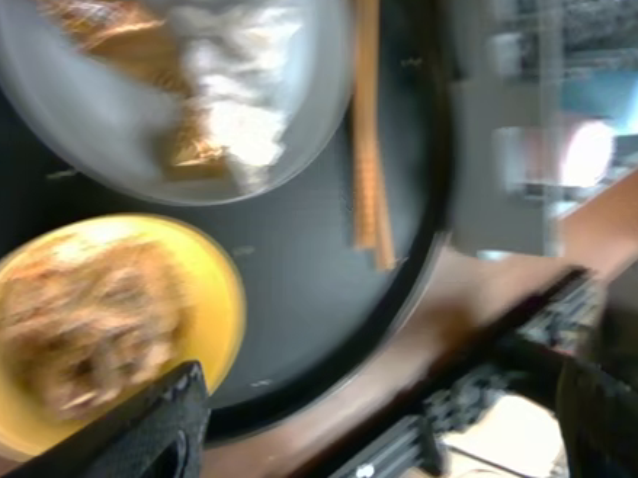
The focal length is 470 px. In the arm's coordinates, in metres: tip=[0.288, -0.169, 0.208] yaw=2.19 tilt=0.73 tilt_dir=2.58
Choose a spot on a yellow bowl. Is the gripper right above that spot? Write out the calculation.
Yellow bowl: pixel (2, 419)
Where the gripper would land: (143, 223)
Offset right in the picture ≈ -0.067 m
Offset up in the picture ≈ -0.082 m
Picture right, in the arm's axes = (cos(yaw), sin(yaw)) = (cos(2.19), sin(2.19)) = (-0.580, 0.814)
Picture up, in the arm's axes = (-sin(yaw), cos(yaw)) = (-0.814, -0.580)
Move = offset right × picture right + offset up × picture up = -0.067 × (-0.580, 0.814) + (-0.082) × (-0.814, -0.580) = (0.106, -0.007) m
Goal = tip + move = (0.288, -0.169) + (0.106, -0.007) = (0.394, -0.176) m
Length of the move = √(0.106² + (-0.007)²) = 0.106 m
Lined up (within 0.02 m)? 0.106 ≥ 0.02, so no
